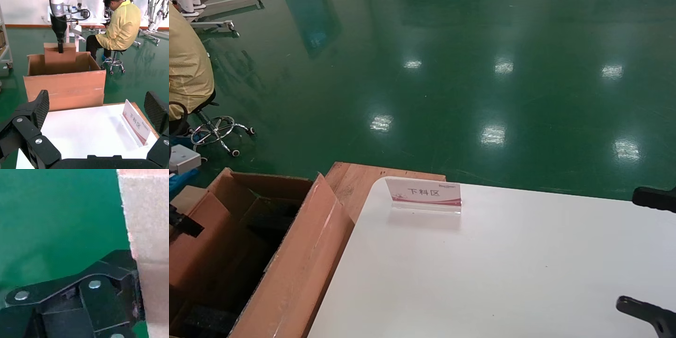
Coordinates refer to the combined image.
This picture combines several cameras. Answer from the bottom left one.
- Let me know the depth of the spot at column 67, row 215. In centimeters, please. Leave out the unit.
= 143.8
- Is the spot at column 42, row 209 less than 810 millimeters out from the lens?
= No.
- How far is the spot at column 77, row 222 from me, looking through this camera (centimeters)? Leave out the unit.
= 142.9
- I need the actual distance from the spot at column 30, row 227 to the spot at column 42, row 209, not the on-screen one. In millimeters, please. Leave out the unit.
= 125
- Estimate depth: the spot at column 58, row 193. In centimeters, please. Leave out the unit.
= 140.7
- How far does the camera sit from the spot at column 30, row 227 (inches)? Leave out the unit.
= 62.8
